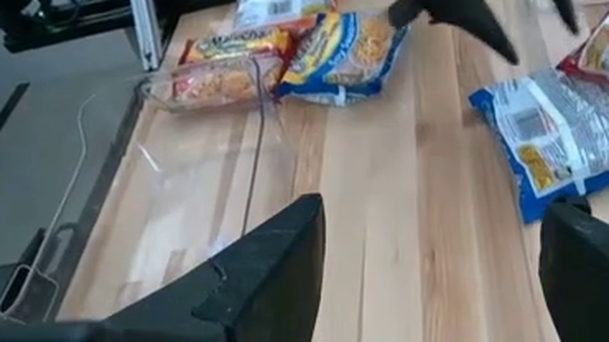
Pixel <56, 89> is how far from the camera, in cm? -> 262.6
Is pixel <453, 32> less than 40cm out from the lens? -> no
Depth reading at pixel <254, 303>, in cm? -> 6.8
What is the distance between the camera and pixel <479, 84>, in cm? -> 48.5
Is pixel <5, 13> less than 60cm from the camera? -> no
